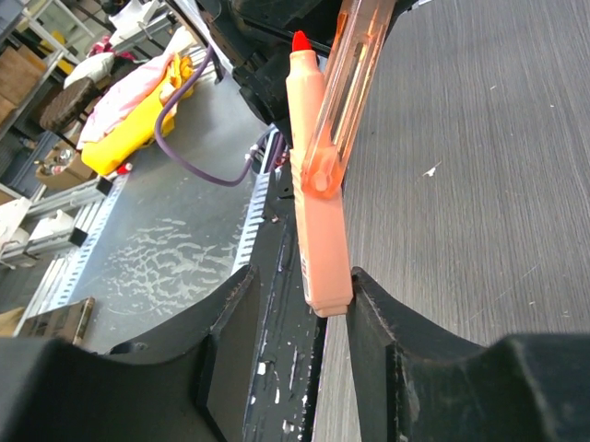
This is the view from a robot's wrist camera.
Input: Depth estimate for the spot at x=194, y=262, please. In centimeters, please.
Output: 53 centimeters.
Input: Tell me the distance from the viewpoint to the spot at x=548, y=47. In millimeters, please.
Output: 415 millimeters.
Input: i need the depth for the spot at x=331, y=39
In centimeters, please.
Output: 17 centimeters.
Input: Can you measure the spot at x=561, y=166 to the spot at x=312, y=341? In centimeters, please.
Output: 27 centimeters.
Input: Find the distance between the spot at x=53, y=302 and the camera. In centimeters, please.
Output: 66 centimeters.
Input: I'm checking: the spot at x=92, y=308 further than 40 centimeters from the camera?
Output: Yes.
